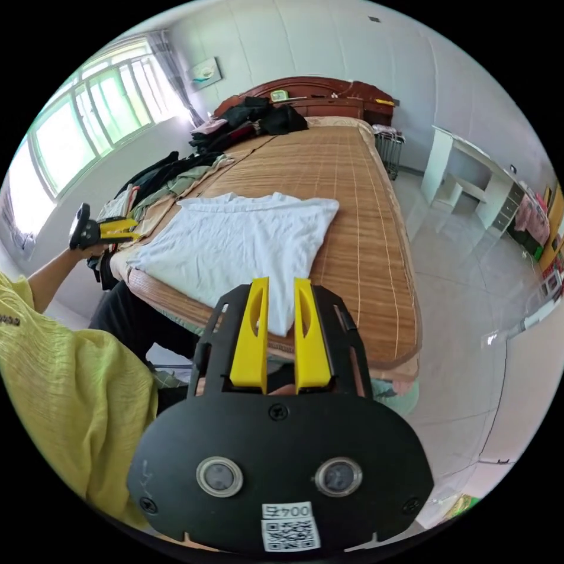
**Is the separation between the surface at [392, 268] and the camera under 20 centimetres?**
No.

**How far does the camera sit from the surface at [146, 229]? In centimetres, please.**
63 centimetres, roughly.

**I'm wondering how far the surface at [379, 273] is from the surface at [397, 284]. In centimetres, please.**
Straight line: 4 centimetres.

